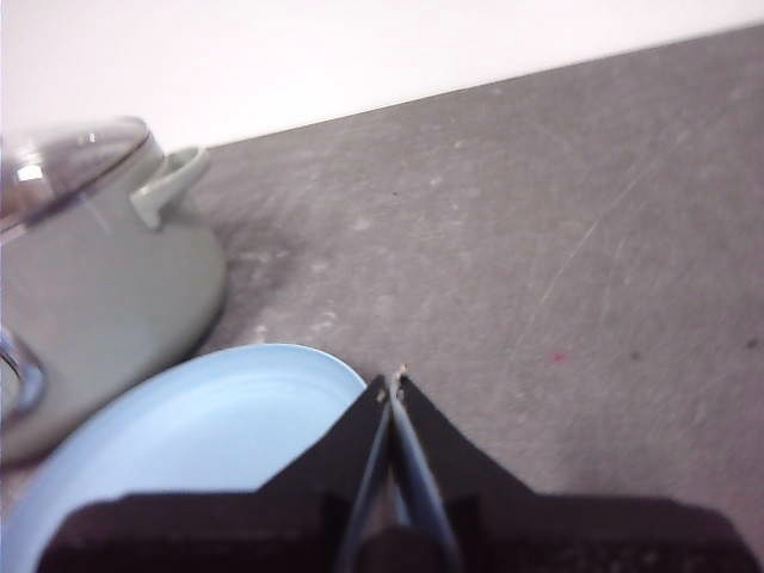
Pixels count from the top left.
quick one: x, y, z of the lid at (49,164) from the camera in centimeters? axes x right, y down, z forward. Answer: (-26.9, -9.5, 42.5)
